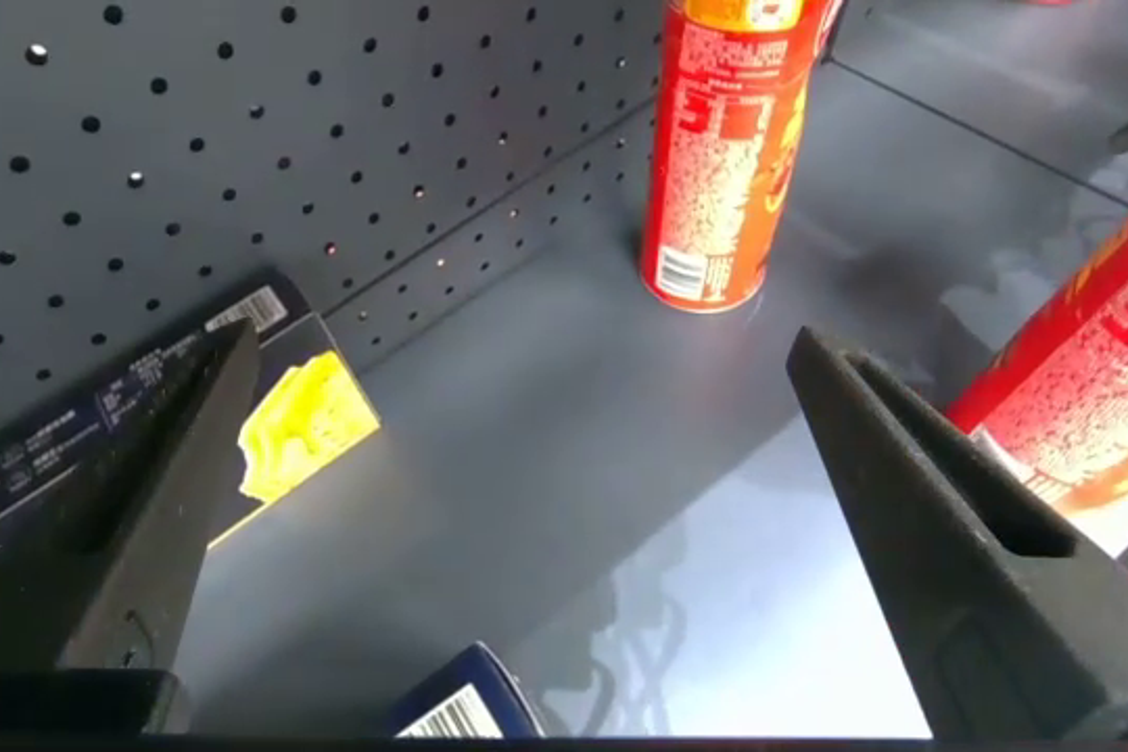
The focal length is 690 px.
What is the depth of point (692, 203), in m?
0.30
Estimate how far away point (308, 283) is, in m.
0.32
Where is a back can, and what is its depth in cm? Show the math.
Position in the image: (721, 170)
Endpoints: (653, 144), (794, 159)
Size in the image = sqrt((794 - 653)^2 + (159 - 144)^2) = 142 px
Actual size ≈ 5.7 cm
Depth = focal length * actual size / size in the image = 690 * 5.7 / 142 = 27.7 cm
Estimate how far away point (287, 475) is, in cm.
33.6
